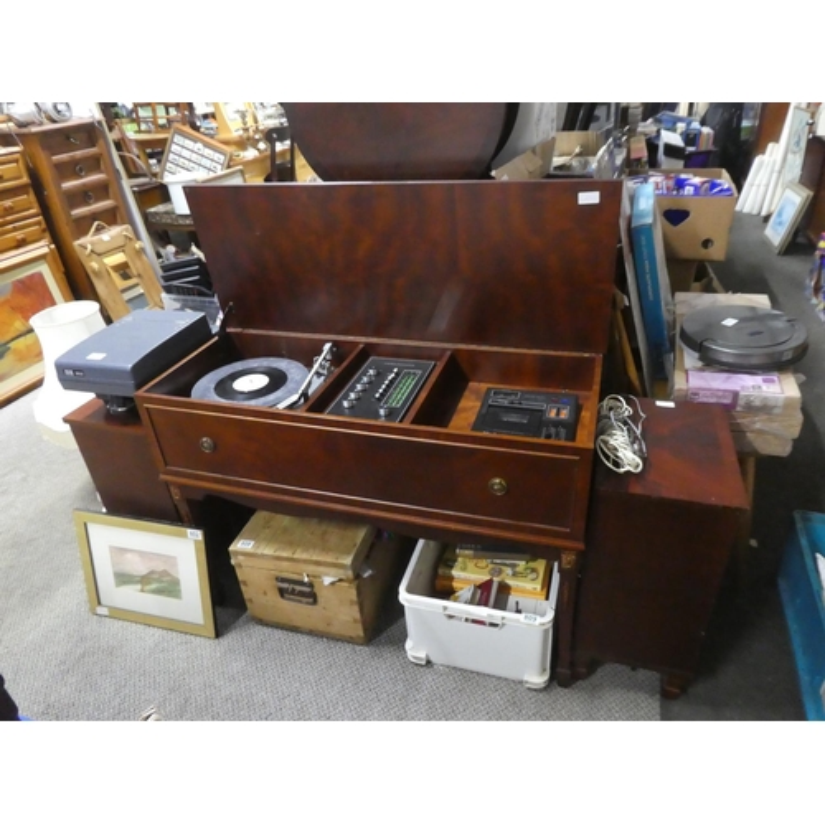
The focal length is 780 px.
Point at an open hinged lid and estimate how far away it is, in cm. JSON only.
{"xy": [418, 261], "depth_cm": 211.5}
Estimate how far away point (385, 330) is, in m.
2.275
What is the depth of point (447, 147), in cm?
206.9
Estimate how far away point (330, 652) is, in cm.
240.4
